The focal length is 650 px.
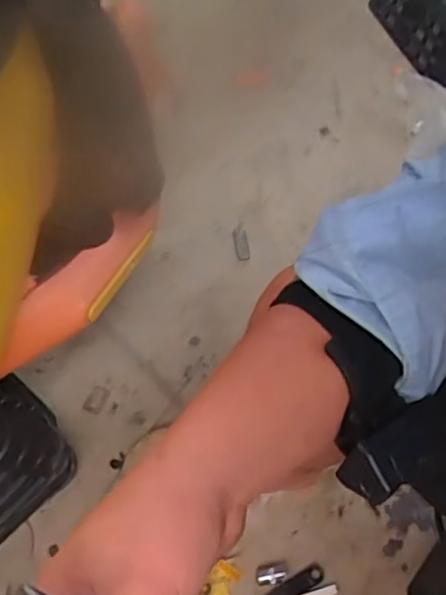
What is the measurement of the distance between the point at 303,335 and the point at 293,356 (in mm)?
13

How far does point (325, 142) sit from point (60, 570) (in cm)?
124.8

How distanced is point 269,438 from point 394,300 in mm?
99

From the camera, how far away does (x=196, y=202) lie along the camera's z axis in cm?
132.1

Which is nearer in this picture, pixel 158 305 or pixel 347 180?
pixel 158 305

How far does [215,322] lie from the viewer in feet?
3.604

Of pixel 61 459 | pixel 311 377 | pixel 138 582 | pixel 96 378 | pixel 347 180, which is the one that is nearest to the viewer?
pixel 138 582

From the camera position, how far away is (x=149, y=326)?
3.576 ft

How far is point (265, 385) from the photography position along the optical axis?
1.035 feet

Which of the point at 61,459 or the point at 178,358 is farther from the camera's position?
the point at 178,358

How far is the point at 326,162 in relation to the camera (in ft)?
4.530

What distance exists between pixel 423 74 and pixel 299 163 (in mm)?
414

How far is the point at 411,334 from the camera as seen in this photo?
1.109 ft

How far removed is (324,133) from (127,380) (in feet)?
2.368

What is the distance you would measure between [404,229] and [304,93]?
141.4 centimetres

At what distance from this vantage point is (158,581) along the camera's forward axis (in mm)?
252

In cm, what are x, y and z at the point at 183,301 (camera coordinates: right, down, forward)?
(-6.7, 0.8, 112.2)

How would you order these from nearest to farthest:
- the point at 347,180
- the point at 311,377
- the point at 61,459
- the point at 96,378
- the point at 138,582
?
1. the point at 138,582
2. the point at 311,377
3. the point at 61,459
4. the point at 96,378
5. the point at 347,180

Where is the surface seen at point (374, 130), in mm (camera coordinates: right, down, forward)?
(329, -358, 1427)

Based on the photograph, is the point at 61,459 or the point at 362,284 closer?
the point at 362,284

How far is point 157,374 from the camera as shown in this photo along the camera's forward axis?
3.416 feet

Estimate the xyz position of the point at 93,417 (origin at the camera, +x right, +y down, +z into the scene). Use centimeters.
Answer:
(-19.7, 18.3, 99.3)

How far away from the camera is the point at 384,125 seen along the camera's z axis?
1.434 m
